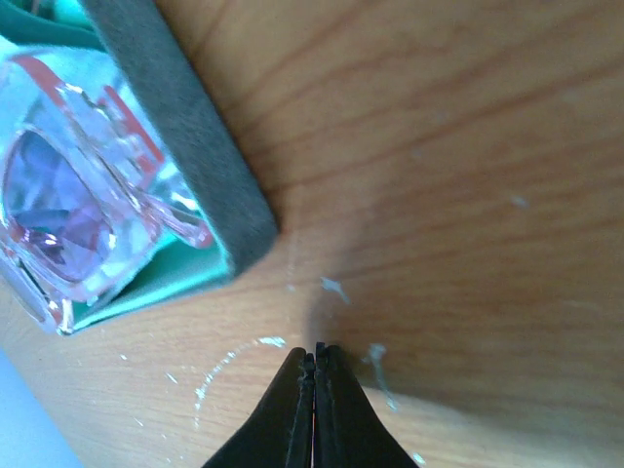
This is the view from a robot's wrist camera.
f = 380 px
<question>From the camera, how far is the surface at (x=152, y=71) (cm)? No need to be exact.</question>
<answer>7cm.</answer>
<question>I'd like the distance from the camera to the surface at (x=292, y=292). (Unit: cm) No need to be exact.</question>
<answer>9cm.</answer>
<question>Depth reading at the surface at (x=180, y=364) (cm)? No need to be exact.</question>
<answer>16cm.</answer>
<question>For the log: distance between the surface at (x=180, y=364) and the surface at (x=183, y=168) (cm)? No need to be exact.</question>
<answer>11cm.</answer>
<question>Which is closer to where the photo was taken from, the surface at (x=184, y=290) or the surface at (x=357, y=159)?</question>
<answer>The surface at (x=357, y=159).</answer>
